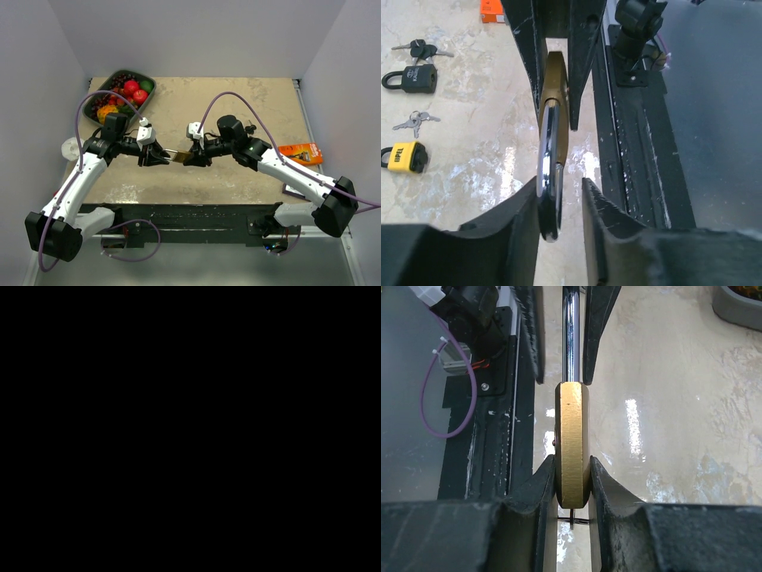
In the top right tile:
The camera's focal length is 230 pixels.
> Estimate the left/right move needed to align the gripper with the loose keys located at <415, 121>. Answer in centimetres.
left by 26.9
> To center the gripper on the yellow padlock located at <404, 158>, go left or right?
left
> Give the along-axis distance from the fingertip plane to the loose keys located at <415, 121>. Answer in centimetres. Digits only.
21.8
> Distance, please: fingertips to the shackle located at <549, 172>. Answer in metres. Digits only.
0.048
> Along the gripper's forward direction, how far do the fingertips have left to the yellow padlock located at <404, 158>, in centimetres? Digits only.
13.4
